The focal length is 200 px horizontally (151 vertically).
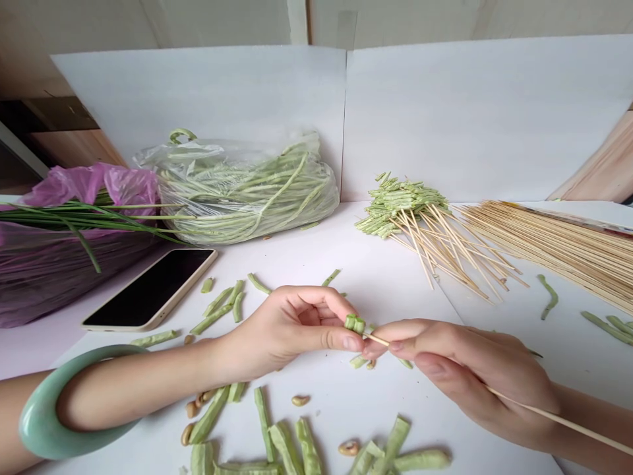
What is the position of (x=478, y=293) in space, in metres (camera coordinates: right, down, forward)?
(0.201, 0.092, 0.250)

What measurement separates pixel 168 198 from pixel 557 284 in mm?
575

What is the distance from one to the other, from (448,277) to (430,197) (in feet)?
0.552

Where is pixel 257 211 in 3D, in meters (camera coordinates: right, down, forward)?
(-0.095, -0.057, 0.334)

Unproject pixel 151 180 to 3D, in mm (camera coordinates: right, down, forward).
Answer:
(-247, -115, 312)

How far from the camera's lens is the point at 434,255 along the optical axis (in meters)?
0.303

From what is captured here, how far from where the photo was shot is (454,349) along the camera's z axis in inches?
4.04

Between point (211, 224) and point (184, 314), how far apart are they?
0.170 metres

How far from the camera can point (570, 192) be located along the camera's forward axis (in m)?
0.492

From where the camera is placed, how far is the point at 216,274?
305 millimetres

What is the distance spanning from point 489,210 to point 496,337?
444mm

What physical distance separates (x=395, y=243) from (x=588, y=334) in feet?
0.769

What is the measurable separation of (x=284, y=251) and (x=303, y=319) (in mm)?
178

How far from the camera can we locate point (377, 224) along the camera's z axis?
1.222ft

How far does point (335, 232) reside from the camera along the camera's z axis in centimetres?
39.1

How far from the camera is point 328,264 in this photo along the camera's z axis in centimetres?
31.0

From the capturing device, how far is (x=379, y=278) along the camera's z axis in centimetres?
27.7

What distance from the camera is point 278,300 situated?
0.165m
